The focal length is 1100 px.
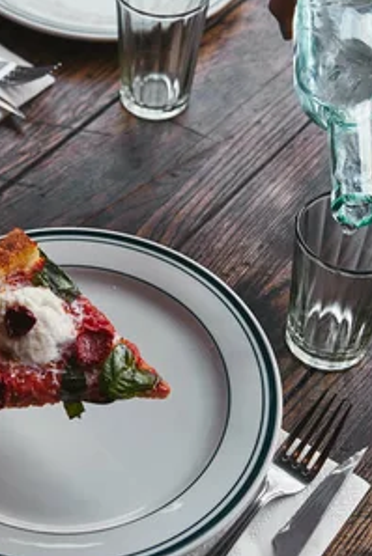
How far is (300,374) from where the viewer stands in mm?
1116

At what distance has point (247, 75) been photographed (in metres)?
1.43

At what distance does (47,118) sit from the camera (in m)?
1.34

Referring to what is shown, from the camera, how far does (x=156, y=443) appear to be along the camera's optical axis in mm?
1032

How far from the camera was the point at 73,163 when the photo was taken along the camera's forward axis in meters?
1.30

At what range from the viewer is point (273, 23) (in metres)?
1.49

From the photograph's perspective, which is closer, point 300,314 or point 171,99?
point 300,314

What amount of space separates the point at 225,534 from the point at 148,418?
0.14 m

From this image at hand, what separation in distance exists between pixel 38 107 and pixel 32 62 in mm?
81

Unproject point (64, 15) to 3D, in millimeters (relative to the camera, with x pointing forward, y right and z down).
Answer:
(1428, -159, -344)

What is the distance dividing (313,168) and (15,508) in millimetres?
580

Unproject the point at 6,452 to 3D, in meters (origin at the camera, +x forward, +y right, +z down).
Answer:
(1.02, -0.17, 0.16)

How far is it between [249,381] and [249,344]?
0.14 ft

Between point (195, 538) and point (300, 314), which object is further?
point (300, 314)

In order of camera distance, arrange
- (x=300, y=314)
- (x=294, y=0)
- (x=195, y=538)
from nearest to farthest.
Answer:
(x=195, y=538) → (x=300, y=314) → (x=294, y=0)

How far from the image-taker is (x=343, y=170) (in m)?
1.10

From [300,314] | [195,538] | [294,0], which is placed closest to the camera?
[195,538]

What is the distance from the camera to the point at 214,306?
1114 mm

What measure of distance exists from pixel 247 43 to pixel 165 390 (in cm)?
63

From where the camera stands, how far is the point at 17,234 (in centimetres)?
107

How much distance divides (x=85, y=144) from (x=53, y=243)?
20 cm

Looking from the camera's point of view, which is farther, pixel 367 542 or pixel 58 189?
pixel 58 189

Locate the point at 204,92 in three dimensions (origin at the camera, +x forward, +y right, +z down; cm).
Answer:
(140, 2, -24)
